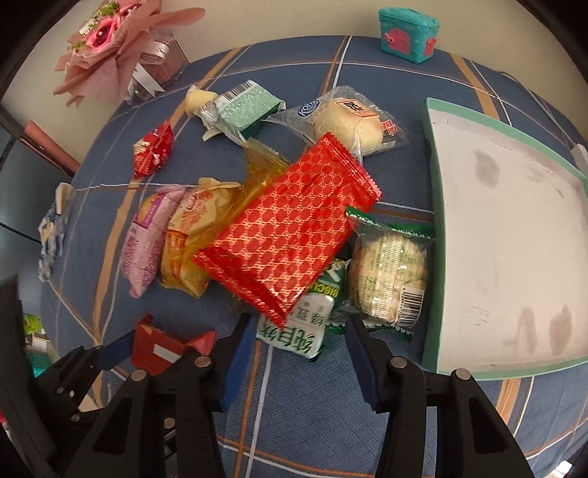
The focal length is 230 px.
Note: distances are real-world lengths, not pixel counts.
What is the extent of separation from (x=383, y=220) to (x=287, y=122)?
0.100 metres

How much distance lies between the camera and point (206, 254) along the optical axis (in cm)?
10.1

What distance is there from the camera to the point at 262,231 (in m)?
0.114

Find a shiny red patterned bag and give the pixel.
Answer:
(290, 231)

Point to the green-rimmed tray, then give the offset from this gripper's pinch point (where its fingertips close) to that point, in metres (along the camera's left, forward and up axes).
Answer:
(437, 294), offset (-0.083, -0.013, 0.015)

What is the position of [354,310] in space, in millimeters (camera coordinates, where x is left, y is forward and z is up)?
(-33, 126, -30)

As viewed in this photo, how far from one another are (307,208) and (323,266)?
0.110 feet

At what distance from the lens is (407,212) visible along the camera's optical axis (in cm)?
15.4

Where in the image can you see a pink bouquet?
[110, 40]

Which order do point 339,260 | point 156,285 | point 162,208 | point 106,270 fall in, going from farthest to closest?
point 106,270 > point 156,285 > point 162,208 > point 339,260

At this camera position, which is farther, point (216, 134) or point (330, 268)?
point (216, 134)

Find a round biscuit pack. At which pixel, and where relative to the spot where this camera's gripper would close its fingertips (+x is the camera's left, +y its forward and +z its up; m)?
(389, 276), offset (-0.050, -0.010, 0.027)

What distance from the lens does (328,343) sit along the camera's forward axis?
142mm

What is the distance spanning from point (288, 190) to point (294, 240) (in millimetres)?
28

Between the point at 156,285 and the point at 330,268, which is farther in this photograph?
the point at 156,285

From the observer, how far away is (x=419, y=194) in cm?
15.5

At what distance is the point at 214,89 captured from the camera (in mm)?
254

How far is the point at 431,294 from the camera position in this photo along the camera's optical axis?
0.129 meters

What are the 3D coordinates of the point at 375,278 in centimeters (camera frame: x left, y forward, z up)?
(-4.3, 12.0, -1.1)

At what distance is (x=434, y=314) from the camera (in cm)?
11.6

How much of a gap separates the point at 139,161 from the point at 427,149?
0.293 m
